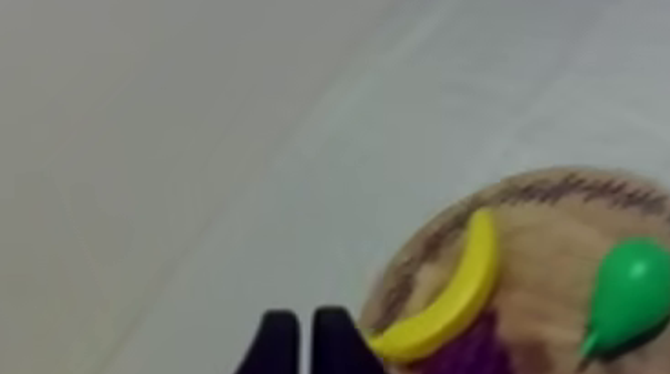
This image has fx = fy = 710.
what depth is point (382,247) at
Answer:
~67.1 centimetres
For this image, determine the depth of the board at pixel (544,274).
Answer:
~58.2 centimetres
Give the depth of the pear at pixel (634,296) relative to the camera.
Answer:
~47.9 centimetres
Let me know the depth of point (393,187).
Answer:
~71.5 centimetres
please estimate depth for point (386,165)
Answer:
~73.5 centimetres
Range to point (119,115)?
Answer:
~66.9 centimetres
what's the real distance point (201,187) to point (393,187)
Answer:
~20.9 centimetres
